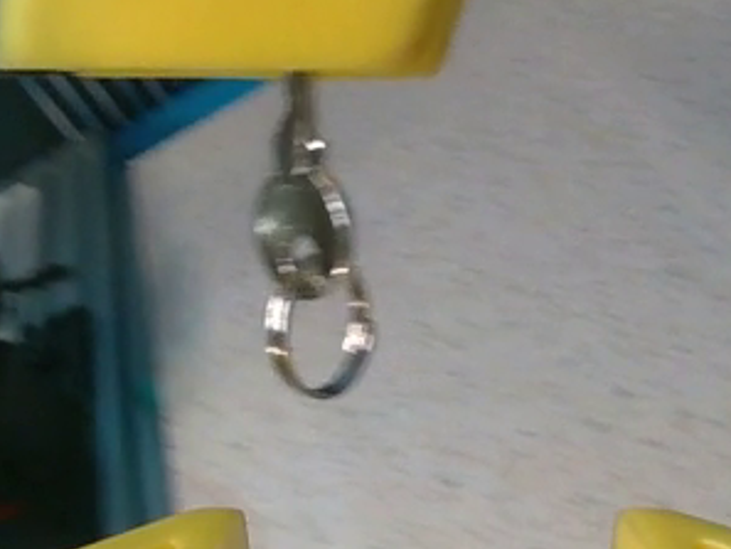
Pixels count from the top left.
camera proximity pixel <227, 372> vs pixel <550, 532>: Pixel <550, 532>.
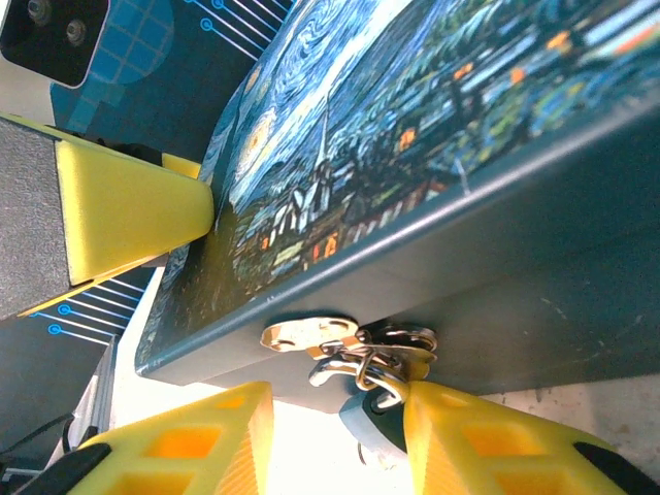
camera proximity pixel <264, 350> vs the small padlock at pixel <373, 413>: Pixel <264, 350>.
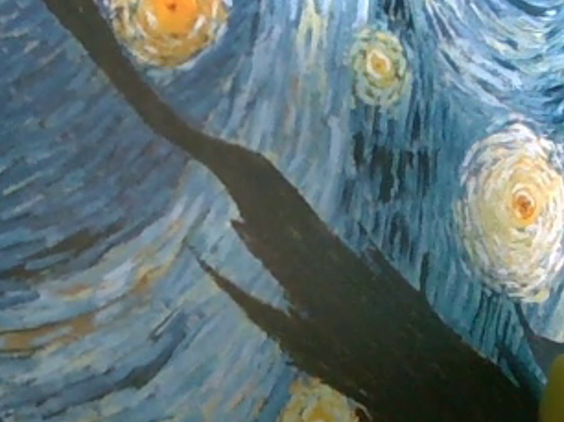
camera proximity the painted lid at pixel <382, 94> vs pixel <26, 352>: Pixel <26, 352>.
